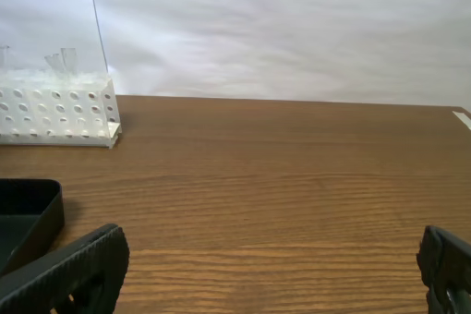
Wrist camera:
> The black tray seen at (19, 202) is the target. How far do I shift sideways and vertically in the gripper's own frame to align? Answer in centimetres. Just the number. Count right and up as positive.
(-26.0, -11.8)
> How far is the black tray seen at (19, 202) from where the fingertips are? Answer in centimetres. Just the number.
33.0
